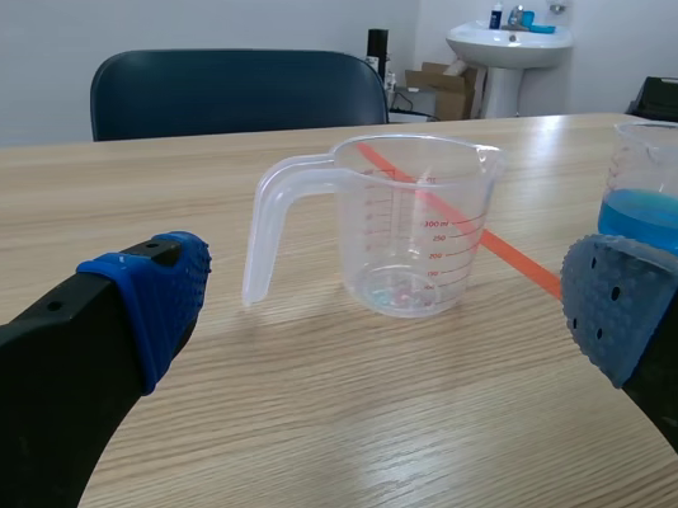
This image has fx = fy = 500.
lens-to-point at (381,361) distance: 26 cm
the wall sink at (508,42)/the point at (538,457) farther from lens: the wall sink at (508,42)
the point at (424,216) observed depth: 24 cm
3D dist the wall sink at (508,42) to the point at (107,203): 225 cm
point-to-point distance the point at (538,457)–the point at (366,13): 194 cm
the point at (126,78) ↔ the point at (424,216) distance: 60 cm
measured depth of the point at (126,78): 69 cm
